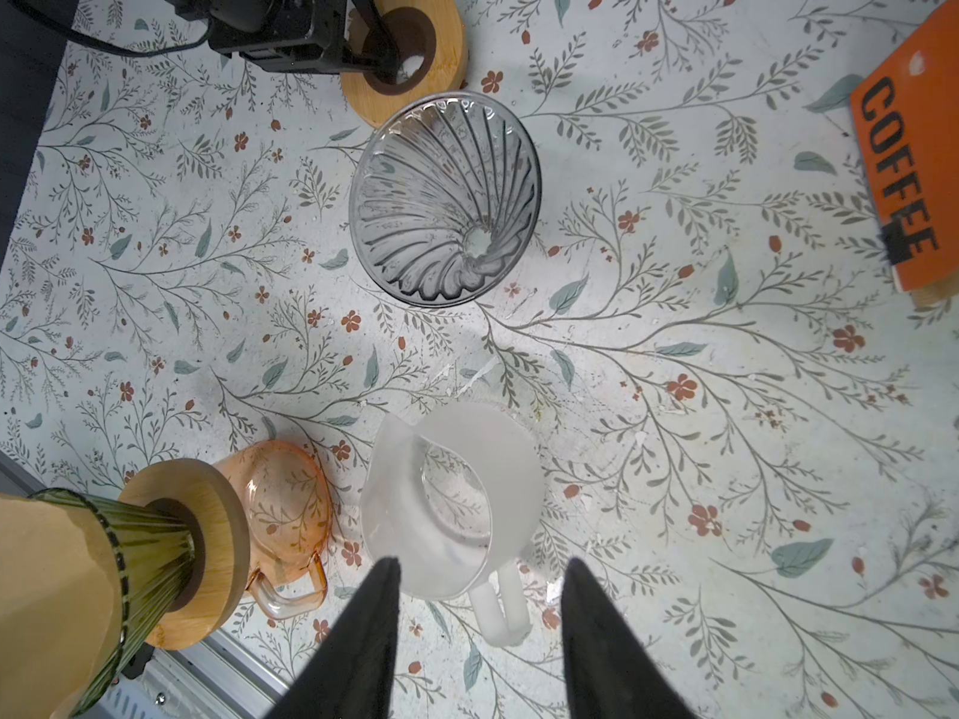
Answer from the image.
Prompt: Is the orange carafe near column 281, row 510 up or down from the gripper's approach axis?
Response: down

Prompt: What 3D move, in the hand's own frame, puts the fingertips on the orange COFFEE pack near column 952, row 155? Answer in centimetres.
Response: right 21.3 cm; up 7.9 cm; forward 13.4 cm

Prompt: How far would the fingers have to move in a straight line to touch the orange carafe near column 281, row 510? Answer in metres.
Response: 0.294 m

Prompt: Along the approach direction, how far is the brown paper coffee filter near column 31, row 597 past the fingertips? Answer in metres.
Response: 0.037 m

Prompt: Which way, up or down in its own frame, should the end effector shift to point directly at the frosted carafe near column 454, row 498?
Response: down

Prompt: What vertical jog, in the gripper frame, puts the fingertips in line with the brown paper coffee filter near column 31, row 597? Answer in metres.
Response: down 0.060 m

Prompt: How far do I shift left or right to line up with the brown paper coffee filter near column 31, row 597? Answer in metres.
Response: left 0.170 m

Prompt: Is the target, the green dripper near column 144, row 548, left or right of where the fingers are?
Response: left

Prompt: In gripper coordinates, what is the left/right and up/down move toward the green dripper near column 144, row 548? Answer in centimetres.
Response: left 16.0 cm; down 7.8 cm

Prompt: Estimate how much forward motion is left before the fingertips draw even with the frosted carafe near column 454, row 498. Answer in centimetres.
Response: 15.3 cm

